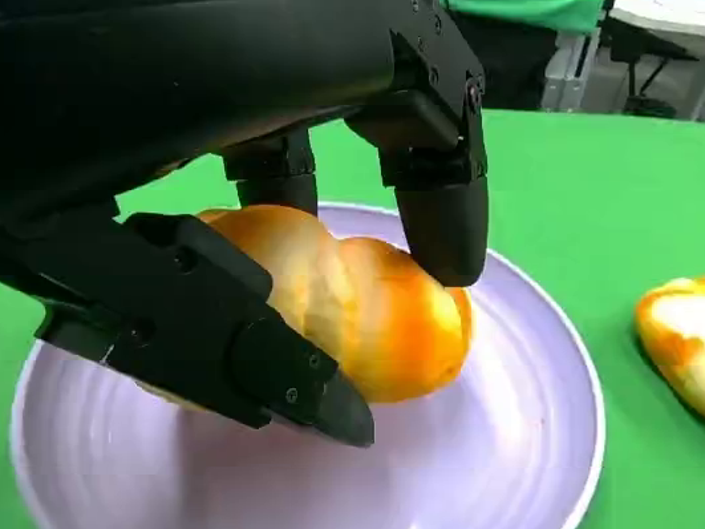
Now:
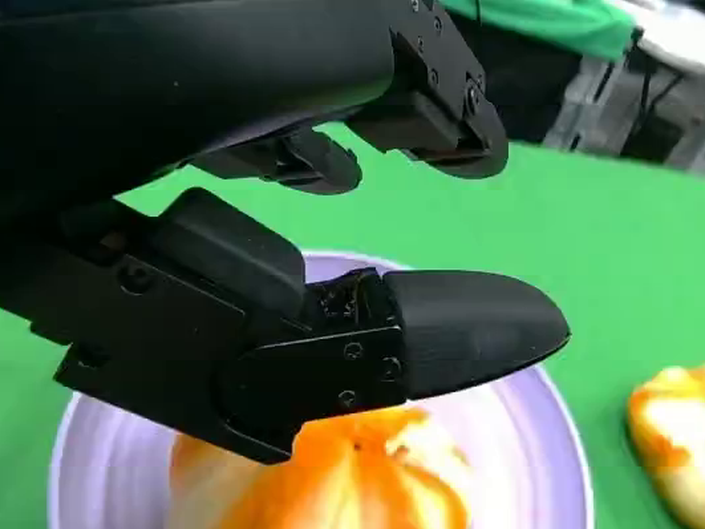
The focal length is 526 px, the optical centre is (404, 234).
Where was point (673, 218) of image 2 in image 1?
[666, 158]
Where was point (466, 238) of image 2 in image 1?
hidden
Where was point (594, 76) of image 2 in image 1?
[572, 51]
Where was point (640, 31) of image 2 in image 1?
[610, 0]
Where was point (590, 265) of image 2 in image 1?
[583, 203]
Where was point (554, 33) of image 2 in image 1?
[525, 13]
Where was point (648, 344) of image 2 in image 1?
[652, 265]
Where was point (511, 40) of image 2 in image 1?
[485, 25]
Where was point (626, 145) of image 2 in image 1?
hidden
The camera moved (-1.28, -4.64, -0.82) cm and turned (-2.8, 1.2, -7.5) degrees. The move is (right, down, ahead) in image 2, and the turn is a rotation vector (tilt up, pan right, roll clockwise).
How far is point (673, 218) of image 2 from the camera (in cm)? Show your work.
Same point in image 1: (666, 158)
Lens distortion: small
Corrected for the turn = (666, 158) rotated by (2.8, -1.2, 7.5) degrees = (663, 167)
Parallax in y = 167 - 218 = -51 px
Pixels from centre = 167 - 234 = -67 px
Depth = (focal length × move down - pixels from centre × move ahead) / parallax = (526 × (-4.64) - (-67) × (-0.82)) / (-51) = (-2440.64 - 54.94) / (-51) = -2495.58 / (-51) = 48.9 cm
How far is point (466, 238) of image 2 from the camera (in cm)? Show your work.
Same point in image 1: hidden, so can't triangulate
Depth ≈ 37.3 cm
